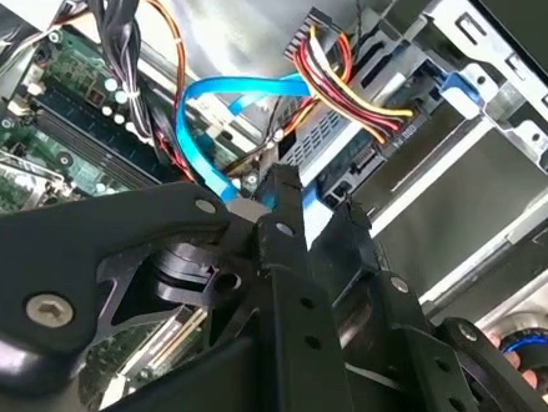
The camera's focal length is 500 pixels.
Find the depth of the surface at (150, 239). Answer in inches. Tell me briefly. About 3.7 in.
Measure the straight-line distance from the surface at (216, 70) to the surface at (433, 207). Answer in inches. Answer in a sentence. My estimate is 6.7 in.
Need to know if the surface at (433, 207) is further from the camera than the surface at (546, 323). (Y/N) N
Of the surface at (431, 9) and the surface at (278, 126), which has the smaller depth? Answer in a sentence. That would be the surface at (431, 9).
Are the camera and the surface at (94, 70) more than 10 in apart? (Y/N) Y
How far off is the surface at (216, 70) from whoever took this picture? Answer in inches. Tell me briefly. 13.6 in from the camera.
what's the real distance the surface at (94, 70) to the surface at (278, 126)
Answer in inches. Answer in a sentence. I get 5.2 in.
